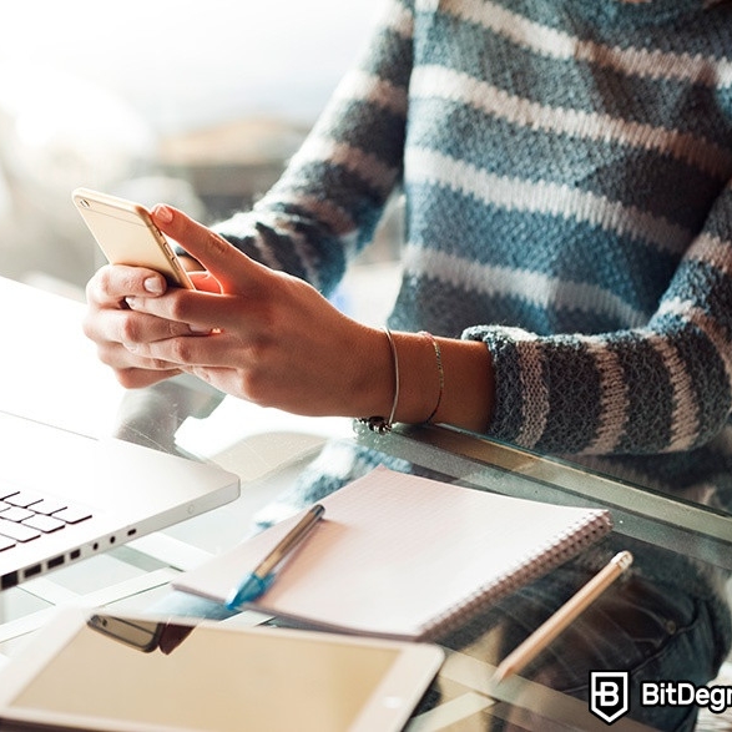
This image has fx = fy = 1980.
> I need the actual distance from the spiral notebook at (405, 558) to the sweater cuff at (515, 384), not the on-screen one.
28.3 cm
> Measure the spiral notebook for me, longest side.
23.1 cm
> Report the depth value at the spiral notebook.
104.9 cm
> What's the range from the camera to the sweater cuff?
130.1 cm
